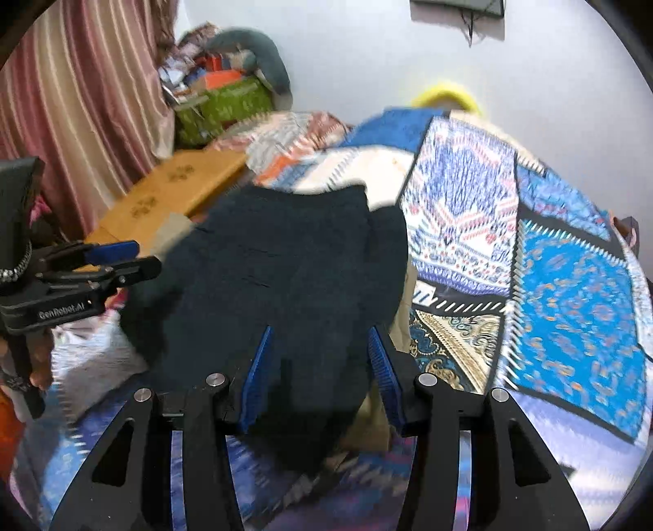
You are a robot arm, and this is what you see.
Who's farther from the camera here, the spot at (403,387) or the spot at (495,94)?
The spot at (495,94).
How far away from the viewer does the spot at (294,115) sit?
Approx. 0.75 meters.
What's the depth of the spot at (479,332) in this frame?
Approx. 0.17 meters.
